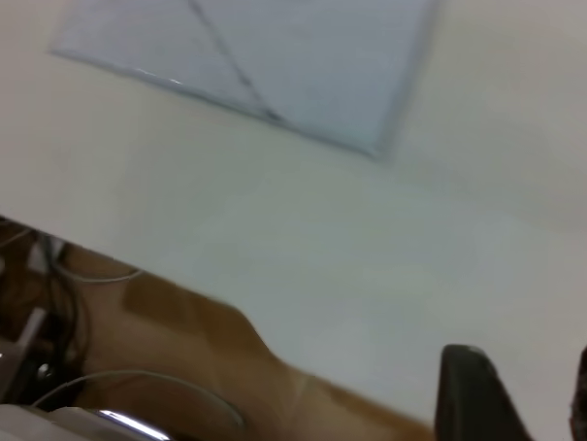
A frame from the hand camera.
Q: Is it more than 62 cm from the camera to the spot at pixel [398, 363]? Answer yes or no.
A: No.
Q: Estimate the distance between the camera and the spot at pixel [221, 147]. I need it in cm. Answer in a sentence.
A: In camera coordinates, the spot at pixel [221, 147] has a depth of 49.9 cm.
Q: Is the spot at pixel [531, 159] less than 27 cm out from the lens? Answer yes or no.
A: No.
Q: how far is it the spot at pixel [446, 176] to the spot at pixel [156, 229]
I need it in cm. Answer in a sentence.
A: The Euclidean distance from the spot at pixel [446, 176] to the spot at pixel [156, 229] measures 23.9 cm.
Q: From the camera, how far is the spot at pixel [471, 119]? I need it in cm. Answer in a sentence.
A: From the lens, the spot at pixel [471, 119] is about 48.2 cm away.
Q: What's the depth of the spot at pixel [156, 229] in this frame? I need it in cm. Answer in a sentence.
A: The spot at pixel [156, 229] appears at a camera distance of 48.5 cm.
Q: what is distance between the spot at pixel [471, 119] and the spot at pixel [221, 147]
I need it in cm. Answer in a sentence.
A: The segment joining the spot at pixel [471, 119] and the spot at pixel [221, 147] has a length of 20.6 cm.
